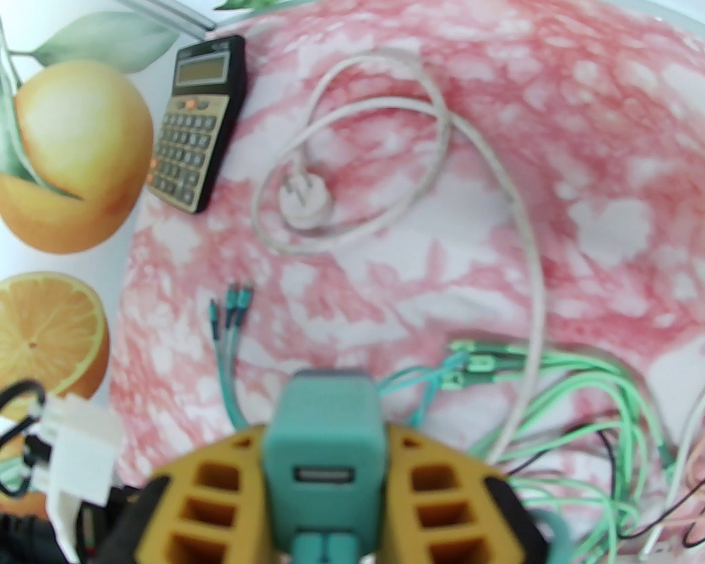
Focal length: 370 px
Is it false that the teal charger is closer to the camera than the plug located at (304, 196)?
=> no
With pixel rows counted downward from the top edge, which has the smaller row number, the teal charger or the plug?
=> the plug
